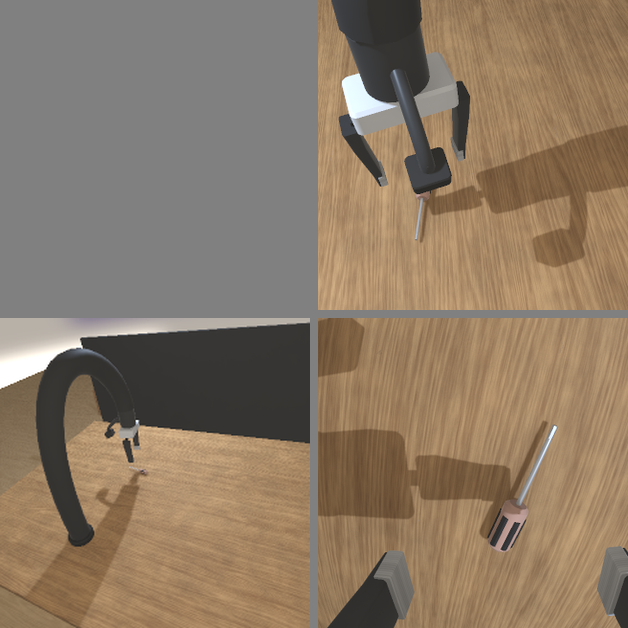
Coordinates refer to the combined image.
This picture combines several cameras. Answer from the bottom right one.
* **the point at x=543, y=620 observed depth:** 10.2in
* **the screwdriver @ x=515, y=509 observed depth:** 7.7in
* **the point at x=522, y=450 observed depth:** 7.8in
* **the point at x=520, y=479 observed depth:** 8.1in
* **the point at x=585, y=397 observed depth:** 7.0in
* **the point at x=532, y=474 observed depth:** 7.5in
